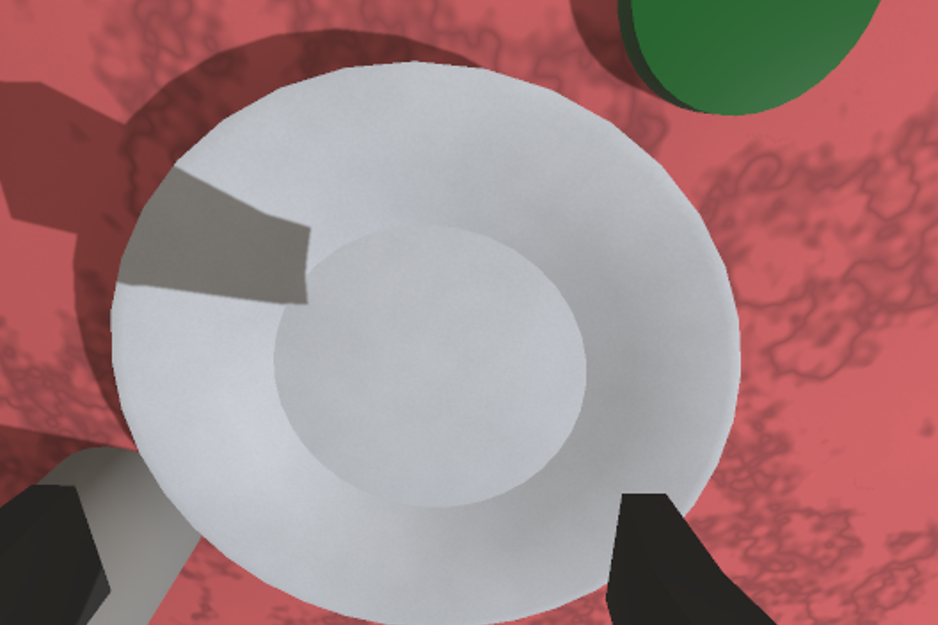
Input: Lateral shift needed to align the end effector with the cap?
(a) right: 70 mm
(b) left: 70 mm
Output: (a) right: 70 mm
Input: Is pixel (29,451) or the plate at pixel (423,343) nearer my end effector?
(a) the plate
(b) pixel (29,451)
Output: (a) the plate
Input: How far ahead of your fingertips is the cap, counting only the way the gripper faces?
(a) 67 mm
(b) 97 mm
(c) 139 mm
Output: (a) 67 mm
